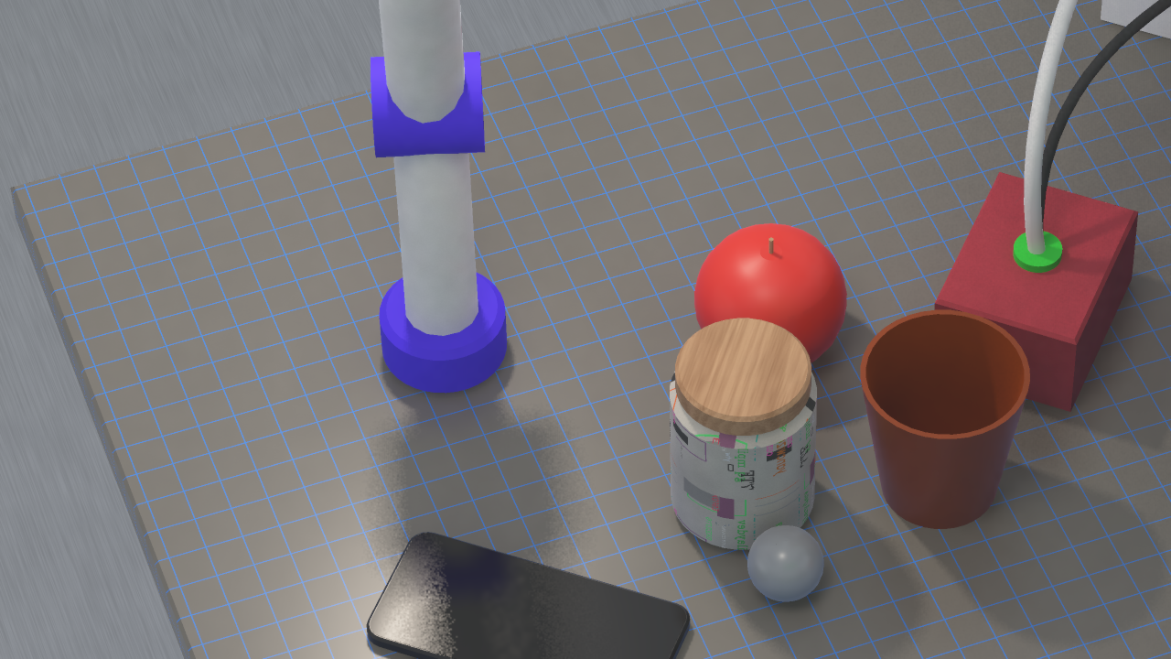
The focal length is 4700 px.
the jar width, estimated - 0.08 metres
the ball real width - 0.04 metres
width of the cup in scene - 0.08 metres
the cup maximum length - 0.11 metres
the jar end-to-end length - 0.12 metres
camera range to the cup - 2.51 metres
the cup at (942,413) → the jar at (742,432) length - 0.15 metres
